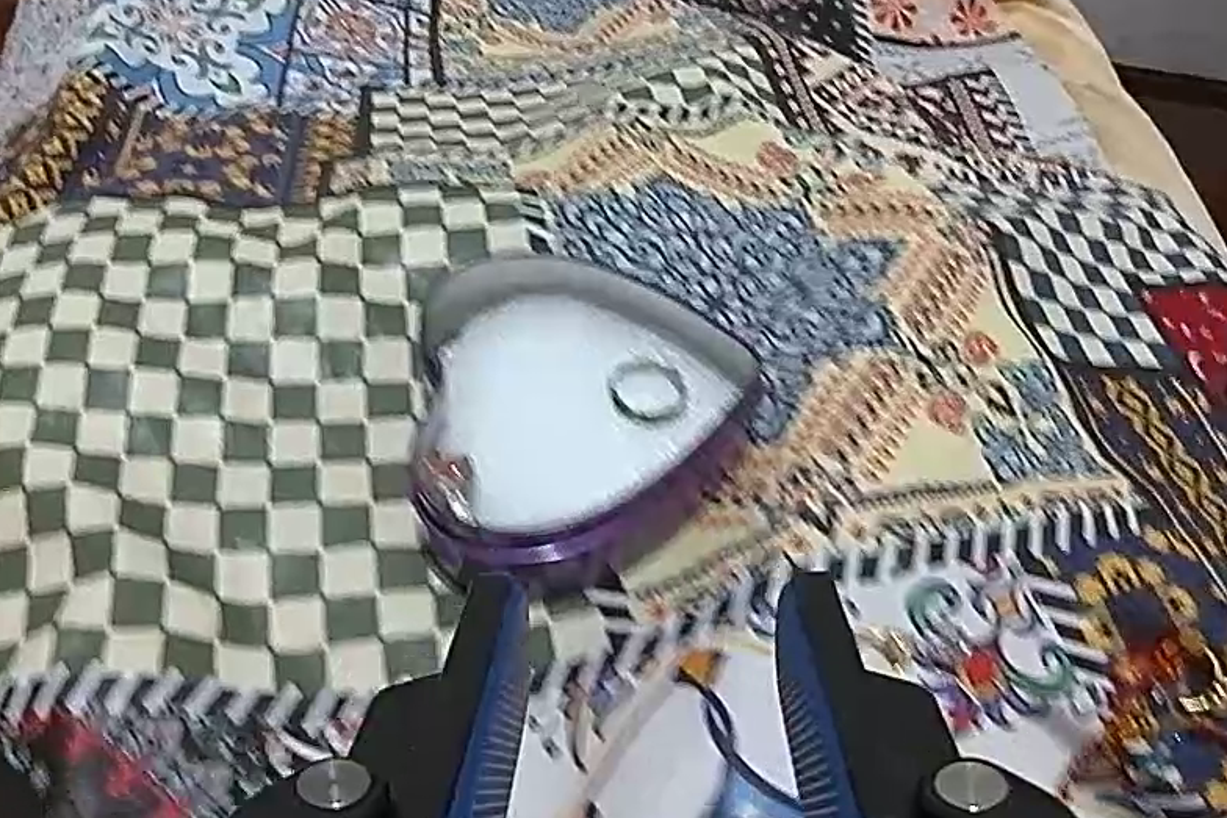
true width of the heart-shaped jewelry box = 87 mm.
direct distance the heart-shaped jewelry box @ (568, 432)–the patchwork bedspread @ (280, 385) = 94 mm.
distance from camera to the heart-shaped jewelry box = 262 mm.
